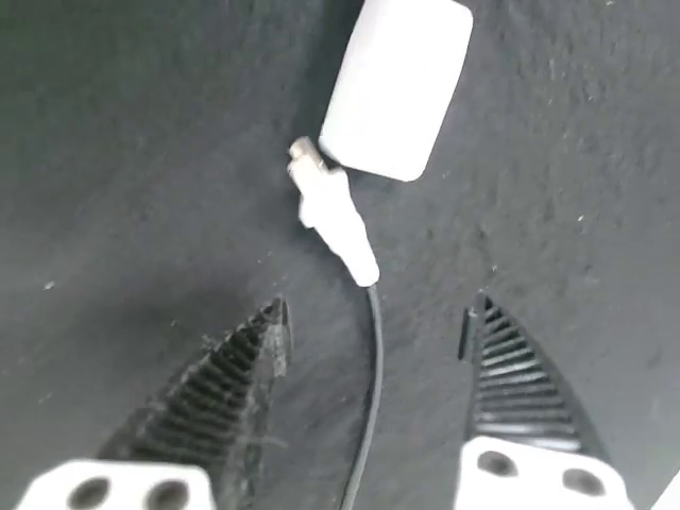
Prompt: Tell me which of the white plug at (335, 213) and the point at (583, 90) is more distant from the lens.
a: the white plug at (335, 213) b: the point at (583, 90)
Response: b

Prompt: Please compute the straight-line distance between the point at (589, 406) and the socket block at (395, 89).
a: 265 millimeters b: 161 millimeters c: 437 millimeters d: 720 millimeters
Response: a

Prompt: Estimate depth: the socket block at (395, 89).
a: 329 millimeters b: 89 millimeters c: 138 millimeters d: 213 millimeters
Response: c

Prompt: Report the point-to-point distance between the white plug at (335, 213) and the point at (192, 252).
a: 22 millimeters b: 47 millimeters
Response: b

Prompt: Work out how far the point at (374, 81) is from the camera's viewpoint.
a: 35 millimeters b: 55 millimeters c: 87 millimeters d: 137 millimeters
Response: d

